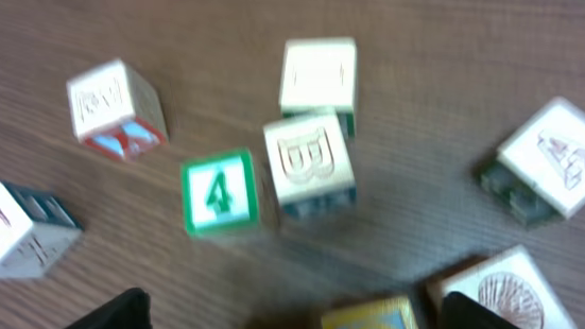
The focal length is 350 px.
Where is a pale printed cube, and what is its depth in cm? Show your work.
Pixel: (313, 178)
Edge pixels: (272, 174), (347, 155)
Apparent span = √((347 - 272)² + (174 - 155)²) = 77 px
Real span ≈ 2.9 cm
Depth = focal length × real span / apparent span = 350 × 2.9 / 77 = 13.2 cm
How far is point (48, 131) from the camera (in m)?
0.19
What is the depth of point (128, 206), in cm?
17.2
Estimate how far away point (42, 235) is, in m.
0.15
